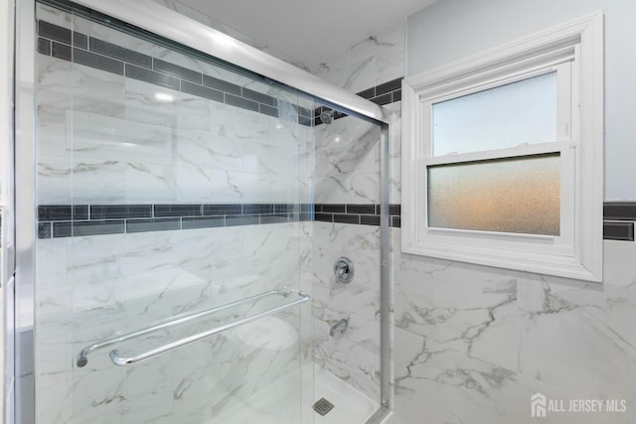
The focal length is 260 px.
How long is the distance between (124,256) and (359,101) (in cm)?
124

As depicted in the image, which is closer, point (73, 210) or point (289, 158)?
point (73, 210)

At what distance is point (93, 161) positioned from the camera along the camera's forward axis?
0.95 m

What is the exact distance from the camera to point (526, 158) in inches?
41.8

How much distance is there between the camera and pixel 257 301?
1304mm

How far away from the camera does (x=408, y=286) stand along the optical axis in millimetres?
1356

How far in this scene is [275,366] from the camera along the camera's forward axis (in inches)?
53.8

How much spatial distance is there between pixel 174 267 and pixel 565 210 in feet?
5.22

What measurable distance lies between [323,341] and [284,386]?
0.45 metres

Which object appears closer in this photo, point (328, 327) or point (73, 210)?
point (73, 210)

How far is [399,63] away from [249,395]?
6.16ft

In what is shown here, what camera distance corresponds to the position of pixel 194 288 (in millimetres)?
1199

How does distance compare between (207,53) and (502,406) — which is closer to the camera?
(207,53)

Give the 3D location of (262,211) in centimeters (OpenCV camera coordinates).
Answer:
(-28, 0, 132)

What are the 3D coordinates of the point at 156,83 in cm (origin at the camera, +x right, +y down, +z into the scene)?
(-64, -51, 104)

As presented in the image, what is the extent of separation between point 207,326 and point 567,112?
1691mm

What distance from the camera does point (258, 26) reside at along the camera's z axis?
1.44m

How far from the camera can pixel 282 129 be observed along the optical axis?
130 centimetres

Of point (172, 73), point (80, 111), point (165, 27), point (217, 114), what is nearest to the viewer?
point (165, 27)

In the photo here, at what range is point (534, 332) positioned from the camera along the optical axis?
3.29 feet

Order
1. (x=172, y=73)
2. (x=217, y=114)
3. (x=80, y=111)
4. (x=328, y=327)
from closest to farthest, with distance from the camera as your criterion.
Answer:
(x=80, y=111) → (x=172, y=73) → (x=217, y=114) → (x=328, y=327)

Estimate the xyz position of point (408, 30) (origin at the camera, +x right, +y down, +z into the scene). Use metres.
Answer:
(0.46, -0.92, 1.32)

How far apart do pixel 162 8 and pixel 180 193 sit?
73 cm
